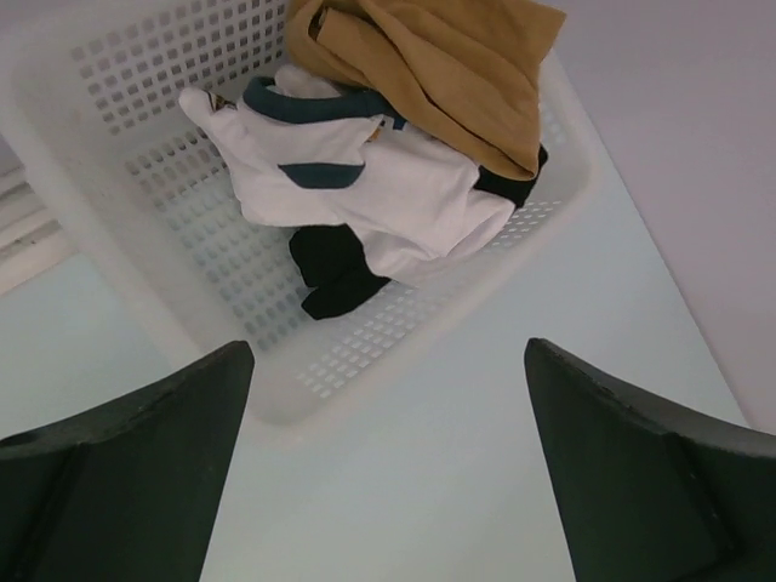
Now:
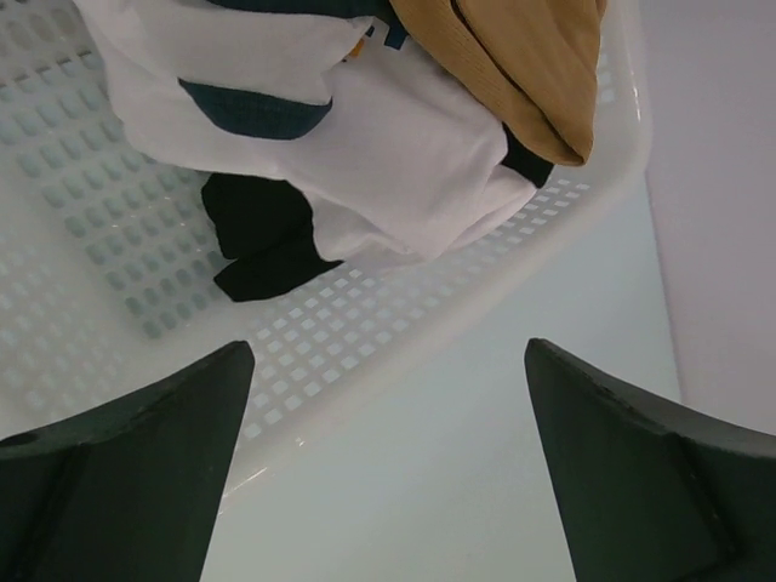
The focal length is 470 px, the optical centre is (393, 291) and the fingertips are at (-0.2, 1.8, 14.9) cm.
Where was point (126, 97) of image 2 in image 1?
[244, 187]
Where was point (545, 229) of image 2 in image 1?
[530, 232]
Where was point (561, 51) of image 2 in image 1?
[507, 113]
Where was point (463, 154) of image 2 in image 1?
[450, 180]
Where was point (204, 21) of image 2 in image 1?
[289, 132]
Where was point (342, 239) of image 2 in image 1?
[385, 256]
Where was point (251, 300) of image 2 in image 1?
[327, 317]
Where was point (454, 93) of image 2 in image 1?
[440, 148]
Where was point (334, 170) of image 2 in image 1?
[371, 205]
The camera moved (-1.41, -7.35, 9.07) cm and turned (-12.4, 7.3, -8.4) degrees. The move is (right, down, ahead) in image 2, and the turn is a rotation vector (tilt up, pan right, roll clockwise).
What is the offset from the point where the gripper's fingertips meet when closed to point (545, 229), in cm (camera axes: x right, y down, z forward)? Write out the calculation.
Same point in image 1: (530, 232)
Lens distortion: small
Corrected for the turn = (530, 232) rotated by (12.4, -7.3, 8.4) degrees = (487, 145)
Shift in y = 145 - 229 = -84 px
Pixels from centre = 145 - 291 = -146 px
Depth = (focal length × move down - pixels from centre × move ahead) / shift = (470 × (-7.35) - (-146) × 9.07) / (-84) = (-3454.5 - (-1324.22)) / (-84) = -2130.28 / (-84) = 25.4 cm
Right of the camera = (x - centre x) × depth / focal length = (545 - 393) × 25.4 / 470 = 8.2 cm
Down from the camera = (y - centre y) × depth / focal length = (229 - 291) × 25.4 / 470 = -3.4 cm
From the fingertips = (right, down, depth) - fingertips = (8.2, -3.4, 25.4) - (-0.2, 1.8, 14.9) = (8.4, -5.2, 10.5) cm
Between the fingers? no
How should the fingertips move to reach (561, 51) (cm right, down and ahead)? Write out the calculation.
Same point in image 1: (507, 113)
Lens distortion: small
Corrected for the turn = (507, 113) rotated by (12.4, -7.3, 8.4) degrees = (488, 8)
Shift in x = 488 - 561 = -73 px
Pixels from centre = 488 - 393 = 95 px
Depth = (focal length × move right - pixels from centre × move ahead) / shift = (470 × (-1.41) - 95 × 9.07) / (-73) = (-662.7 - 861.65) / (-73) = -1524.35 / (-73) = 20.9 cm
Right of the camera = (x - centre x) × depth / focal length = (561 - 393) × 20.9 / 470 = 7.5 cm
Down from the camera = (y - centre y) × depth / focal length = (51 - 291) × 20.9 / 470 = -10.7 cm
From the fingertips = (right, down, depth) - fingertips = (7.5, -10.7, 20.9) - (-0.2, 1.8, 14.9) = (7.7, -12.5, 6.0) cm
Between the fingers? no
